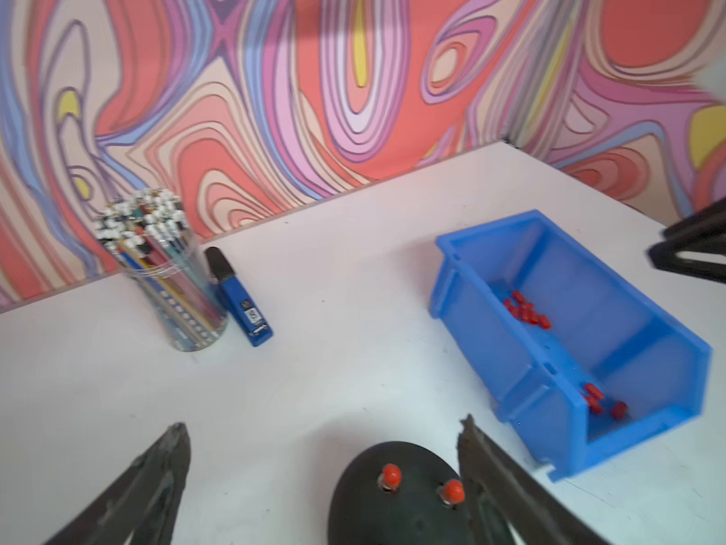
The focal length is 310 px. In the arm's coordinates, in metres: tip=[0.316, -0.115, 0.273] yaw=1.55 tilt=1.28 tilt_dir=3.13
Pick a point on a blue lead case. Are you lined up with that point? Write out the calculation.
Blue lead case: at (234, 298)
Going straight down, the gripper lands: below the image
Error right in the image ≈ -0.121 m
Error up in the image ≈ 0.240 m
Image right, in the arm's axes = (cos(yaw), sin(yaw)) = (cos(1.55), sin(1.55)) = (0.021, 1.000)
Image up, in the arm's axes = (-sin(yaw), cos(yaw)) = (-1.000, 0.021)
Move = error right · image right + error up · image up = -0.121 · (0.021, 1.000) + 0.240 · (-1.000, 0.021) = (-0.243, -0.116) m
Target = tip + move = (0.316, -0.115) + (-0.243, -0.116) = (0.073, -0.231) m
Distance to move = √((-0.243)² + (-0.116)²) = 0.269 m
Lined up (within 0.02 m)? 0.269 ≥ 0.02, so no
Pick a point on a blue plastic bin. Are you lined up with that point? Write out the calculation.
Blue plastic bin: at (615, 343)
Going straight down, the gripper lands: below the image
Error right in the image ≈ 0.323 m
Error up in the image ≈ 0.157 m
Image right, in the arm's axes = (cos(yaw), sin(yaw)) = (cos(1.55), sin(1.55)) = (0.021, 1.000)
Image up, in the arm's axes = (-sin(yaw), cos(yaw)) = (-1.000, 0.021)
Move = error right · image right + error up · image up = 0.323 · (0.021, 1.000) + 0.157 · (-1.000, 0.021) = (-0.150, 0.326) m
Target = tip + move = (0.316, -0.115) + (-0.150, 0.326) = (0.166, 0.211) m
Distance to move = √((-0.150)² + 0.326²) = 0.359 m
Lined up (within 0.02 m)? 0.359 ≥ 0.02, so no
